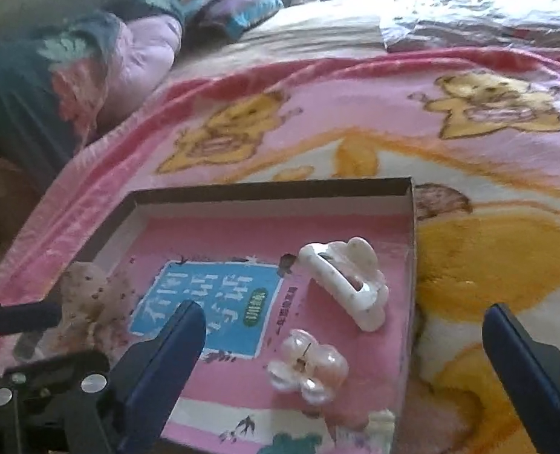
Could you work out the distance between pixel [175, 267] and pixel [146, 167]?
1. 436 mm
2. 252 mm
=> 2
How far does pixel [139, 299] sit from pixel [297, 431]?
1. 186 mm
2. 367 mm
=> 1
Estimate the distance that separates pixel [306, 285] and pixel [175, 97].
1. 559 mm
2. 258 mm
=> 1
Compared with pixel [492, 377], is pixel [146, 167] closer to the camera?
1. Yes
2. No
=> 2
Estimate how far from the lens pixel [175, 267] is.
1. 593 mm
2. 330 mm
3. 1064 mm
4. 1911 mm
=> 2
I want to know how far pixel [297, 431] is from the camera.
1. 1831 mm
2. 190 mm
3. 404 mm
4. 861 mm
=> 2
